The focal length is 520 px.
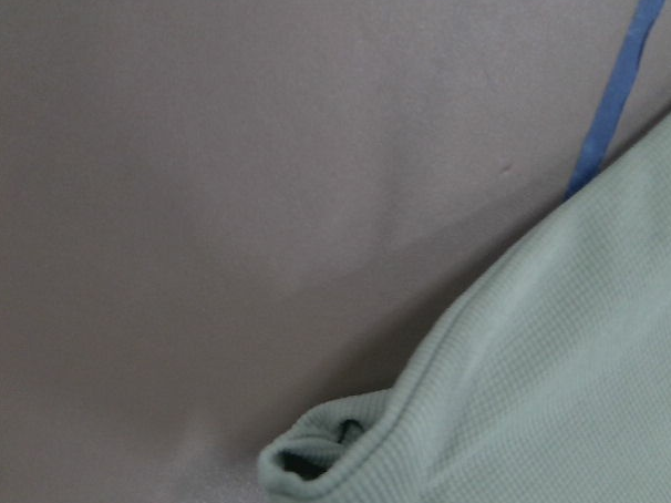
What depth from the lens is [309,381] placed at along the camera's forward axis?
0.506 ft

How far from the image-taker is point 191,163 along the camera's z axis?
5.44 inches

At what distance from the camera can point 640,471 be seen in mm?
191

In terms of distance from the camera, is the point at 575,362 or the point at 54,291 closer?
the point at 54,291

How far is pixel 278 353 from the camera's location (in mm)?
151

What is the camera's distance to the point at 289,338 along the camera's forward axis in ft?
0.497

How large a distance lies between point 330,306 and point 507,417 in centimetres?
7.0

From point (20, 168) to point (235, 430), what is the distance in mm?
91

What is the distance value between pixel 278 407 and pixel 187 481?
0.033m

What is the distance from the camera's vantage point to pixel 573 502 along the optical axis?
183 millimetres

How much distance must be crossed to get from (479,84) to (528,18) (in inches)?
1.06

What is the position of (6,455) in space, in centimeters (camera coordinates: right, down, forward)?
(-8.7, 5.4, 13.4)

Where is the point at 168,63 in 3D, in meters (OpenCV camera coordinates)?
(-0.044, -0.049, 0.135)

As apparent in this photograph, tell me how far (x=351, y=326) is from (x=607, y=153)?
10.7 cm

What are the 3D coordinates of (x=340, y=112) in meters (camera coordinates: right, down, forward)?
(0.001, -0.040, 0.148)

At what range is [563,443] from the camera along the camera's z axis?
7.11 inches

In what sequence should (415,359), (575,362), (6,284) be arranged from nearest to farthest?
(6,284) → (415,359) → (575,362)

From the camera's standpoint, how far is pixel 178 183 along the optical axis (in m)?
0.138

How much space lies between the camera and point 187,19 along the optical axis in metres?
0.135

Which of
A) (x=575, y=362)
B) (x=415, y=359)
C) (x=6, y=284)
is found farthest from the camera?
(x=575, y=362)

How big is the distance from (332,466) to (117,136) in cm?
10.5

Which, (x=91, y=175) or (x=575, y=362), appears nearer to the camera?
(x=91, y=175)
